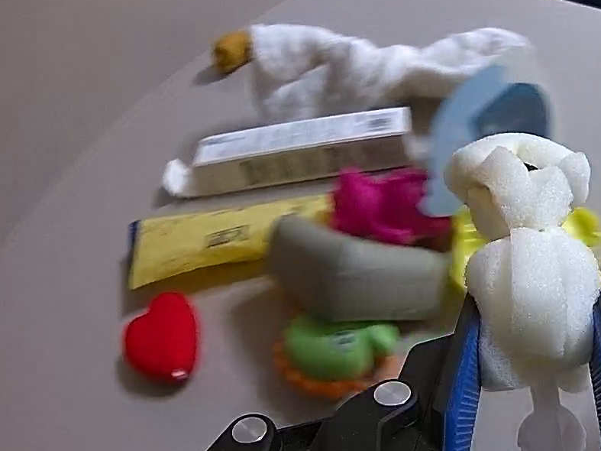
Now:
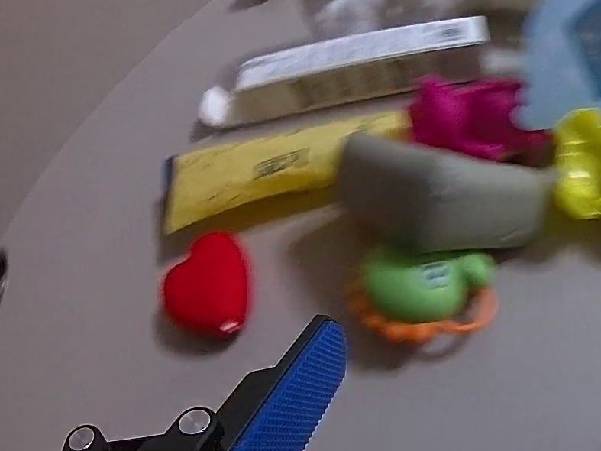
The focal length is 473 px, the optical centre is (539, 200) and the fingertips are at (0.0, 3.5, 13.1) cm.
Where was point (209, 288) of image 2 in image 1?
[163, 339]
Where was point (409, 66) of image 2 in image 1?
[342, 153]
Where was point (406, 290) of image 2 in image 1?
[320, 353]
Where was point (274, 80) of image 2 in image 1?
[226, 159]
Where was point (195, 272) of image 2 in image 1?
[152, 325]
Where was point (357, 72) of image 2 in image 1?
[297, 156]
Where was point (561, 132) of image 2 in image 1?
[459, 220]
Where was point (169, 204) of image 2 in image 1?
[132, 263]
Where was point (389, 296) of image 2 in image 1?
[307, 358]
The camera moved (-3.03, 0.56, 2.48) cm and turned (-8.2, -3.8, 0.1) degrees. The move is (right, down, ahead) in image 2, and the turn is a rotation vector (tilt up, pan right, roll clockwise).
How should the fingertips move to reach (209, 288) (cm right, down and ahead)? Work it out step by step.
In image 1: (163, 339)
Lens distortion: too large to triangulate
Depth by eye ≈ 15.6 cm
Right of the camera ≈ -13.5 cm
Down from the camera ≈ 3.6 cm
From the fingertips = (right, down, depth) − fingertips = (-13.5, 3.6, 15.6) − (0.0, 3.5, 13.1) = (-13.5, 0.1, 2.5) cm
If I closed now, would that point be between the fingertips? no
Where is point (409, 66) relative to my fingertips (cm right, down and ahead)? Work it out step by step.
In image 1: (342, 153)
Lens distortion: too large to triangulate
Depth by eye ≈ 23.5 cm
Right of the camera ≈ -6.8 cm
Down from the camera ≈ -7.0 cm
From the fingertips = (right, down, depth) − fingertips = (-6.8, -7.0, 23.5) − (0.0, 3.5, 13.1) = (-6.8, -10.5, 10.4) cm
If I closed now, would that point be between the fingertips? no
